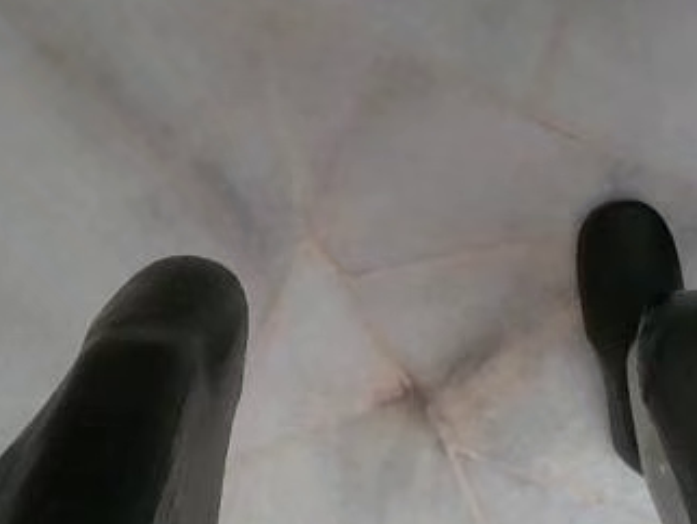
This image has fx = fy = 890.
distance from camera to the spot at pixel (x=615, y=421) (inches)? Its depth is about 24 in.
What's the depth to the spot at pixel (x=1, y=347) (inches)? Depth: 26 in.
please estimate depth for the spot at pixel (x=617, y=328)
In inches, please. It's roughly 23 in from the lens.
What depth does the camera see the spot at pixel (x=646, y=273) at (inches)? I'd say 23 in.
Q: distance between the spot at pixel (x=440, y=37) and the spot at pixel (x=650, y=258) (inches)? roughly 8 in
